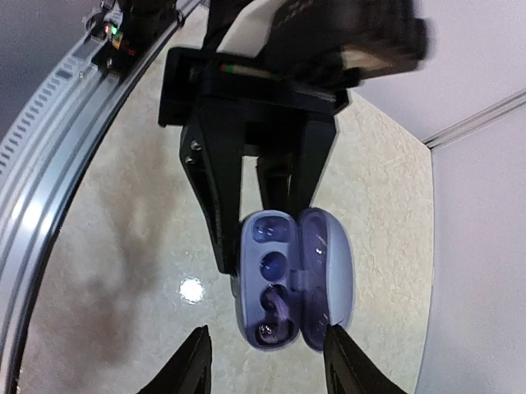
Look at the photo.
In this wrist-cam shot, is the charging case at (300, 260) on the left or the right side of the fingers? Use a full sentence.
Relative to the gripper, the charging case at (300, 260) is on the right.
